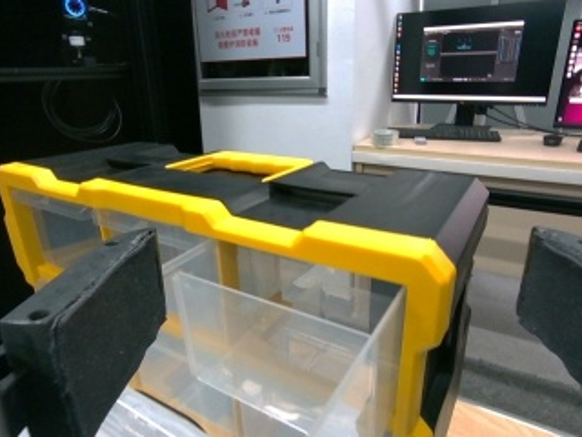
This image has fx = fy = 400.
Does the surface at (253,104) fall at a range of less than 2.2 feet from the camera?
no

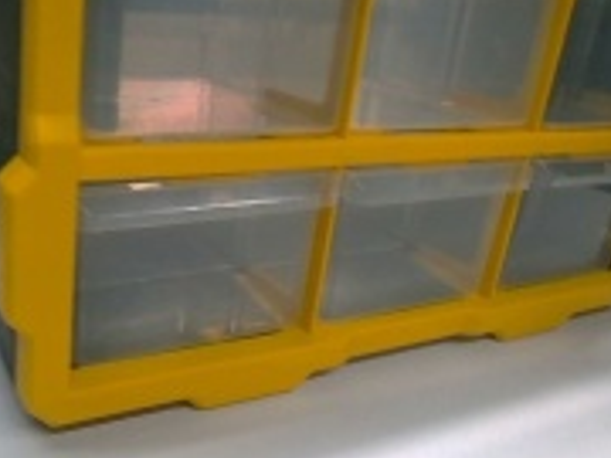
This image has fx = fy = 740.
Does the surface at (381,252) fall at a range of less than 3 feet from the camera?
yes

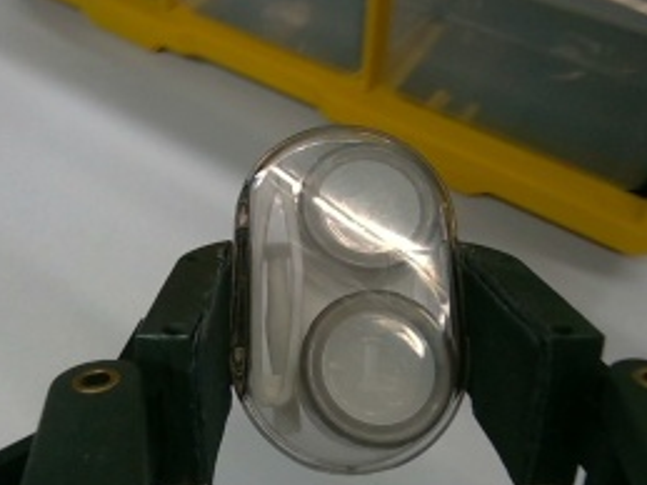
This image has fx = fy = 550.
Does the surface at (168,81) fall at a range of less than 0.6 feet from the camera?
no

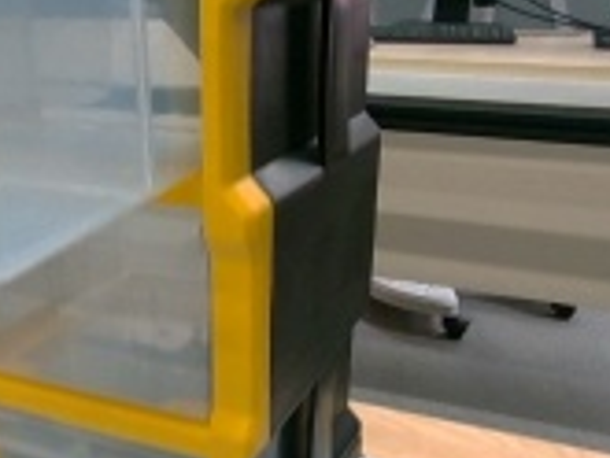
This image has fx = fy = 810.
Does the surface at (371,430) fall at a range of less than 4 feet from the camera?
yes

